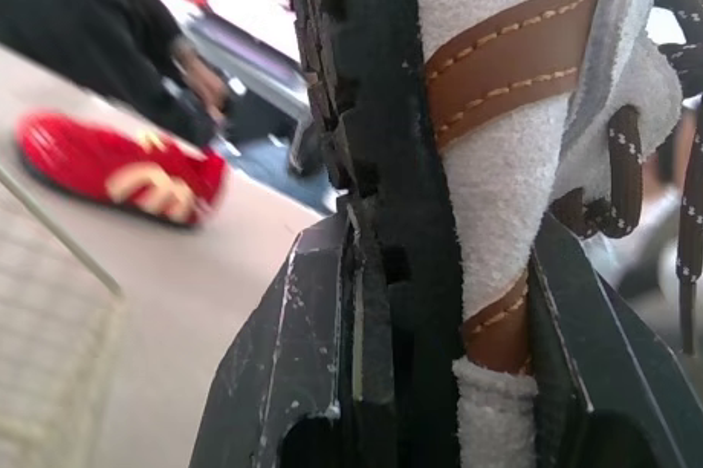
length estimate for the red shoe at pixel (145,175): 15.6cm
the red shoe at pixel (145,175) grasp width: 5.5cm
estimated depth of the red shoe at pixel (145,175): 47.5cm
